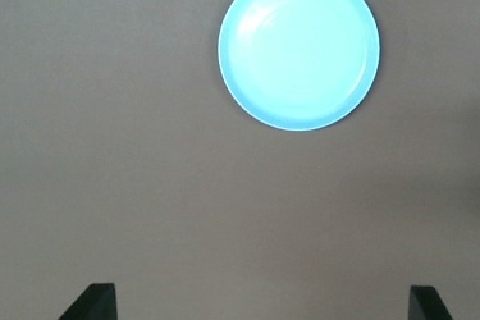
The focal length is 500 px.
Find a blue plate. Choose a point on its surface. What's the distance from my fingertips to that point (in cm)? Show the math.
Where the fingertips would meet: at (262, 313), depth ≈ 16.4 cm
Blue plate: at (298, 48), depth ≈ 58.1 cm
Ahead = object depth − fingertip depth = 58.1 − 16.4 = 41.7 cm
Right of the fingertips ≈ 1.7 cm
Down from the fingertips ≈ -15.3 cm
Straight-line distance = √(ahead² + right² + down²) = √(41.7² + 1.7² + (-15.3)²) = 44.5 cm
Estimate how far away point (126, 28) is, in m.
0.595
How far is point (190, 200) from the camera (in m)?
0.622
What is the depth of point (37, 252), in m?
0.644
